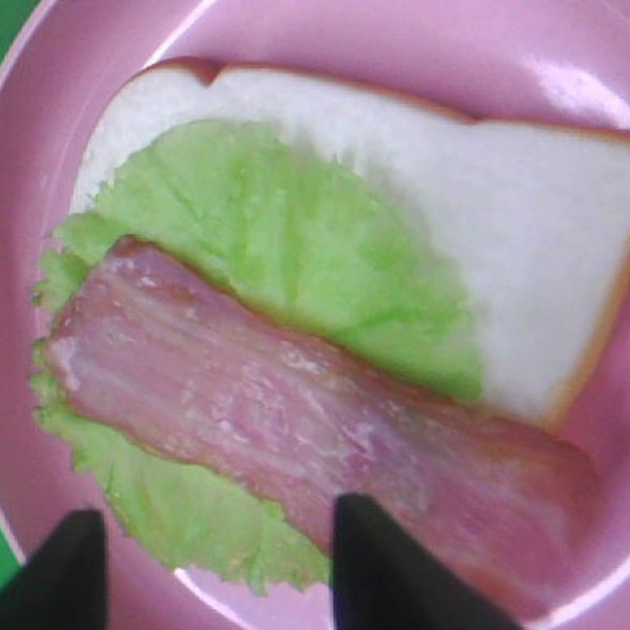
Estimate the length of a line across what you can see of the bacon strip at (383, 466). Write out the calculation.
Actual size ≈ 13.0 cm
Endpoints: (60, 313), (572, 557)
Size in pixels = √((572 − 60)² + (557 − 313)²) = 567 px
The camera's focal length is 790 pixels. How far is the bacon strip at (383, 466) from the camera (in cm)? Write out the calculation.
Distance = focal length × actual size / size in pixels = 790 × 13.0 / 567 = 18.1 cm
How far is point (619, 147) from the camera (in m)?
0.147
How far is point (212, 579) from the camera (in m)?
0.218
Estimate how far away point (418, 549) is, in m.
0.100
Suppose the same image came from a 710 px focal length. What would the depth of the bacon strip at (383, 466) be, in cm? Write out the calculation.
Distance = focal length × actual size / size in pixels = 710 × 13.0 / 567 = 16.3 cm
